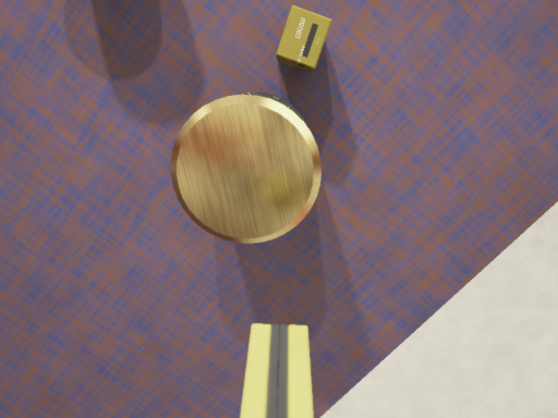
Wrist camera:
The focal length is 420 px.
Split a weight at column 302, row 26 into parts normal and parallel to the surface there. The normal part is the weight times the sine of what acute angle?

90°

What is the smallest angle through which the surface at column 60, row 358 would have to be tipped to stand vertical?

90°

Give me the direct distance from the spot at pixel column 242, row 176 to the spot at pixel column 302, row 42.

8.9 cm

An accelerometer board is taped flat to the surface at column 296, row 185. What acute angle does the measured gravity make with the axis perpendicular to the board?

0°

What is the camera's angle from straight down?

16°

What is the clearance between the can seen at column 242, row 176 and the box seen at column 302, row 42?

2.2 cm

